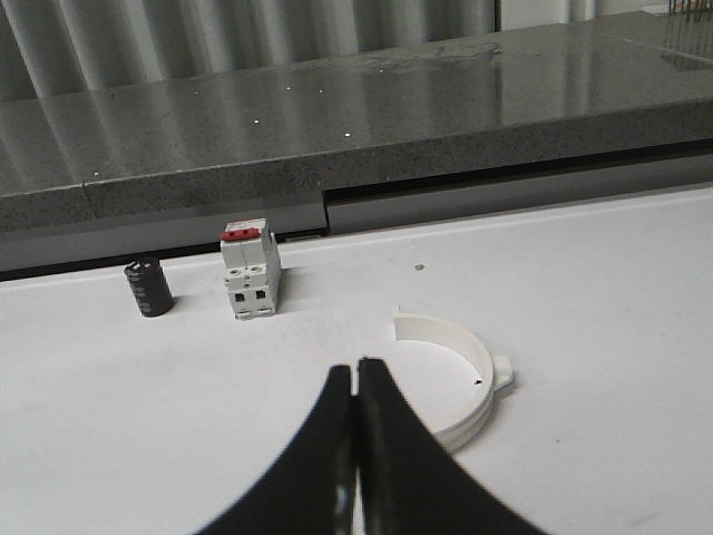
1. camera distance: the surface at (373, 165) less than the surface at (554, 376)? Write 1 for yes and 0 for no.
0
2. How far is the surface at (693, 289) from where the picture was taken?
17.0in
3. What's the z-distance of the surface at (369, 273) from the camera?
20.3in
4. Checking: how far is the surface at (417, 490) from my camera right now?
2.7in
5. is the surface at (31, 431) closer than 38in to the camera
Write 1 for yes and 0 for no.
1
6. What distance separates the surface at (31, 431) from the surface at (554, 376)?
14.3in
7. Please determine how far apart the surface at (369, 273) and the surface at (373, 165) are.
4.4in
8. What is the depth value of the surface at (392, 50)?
40.0in
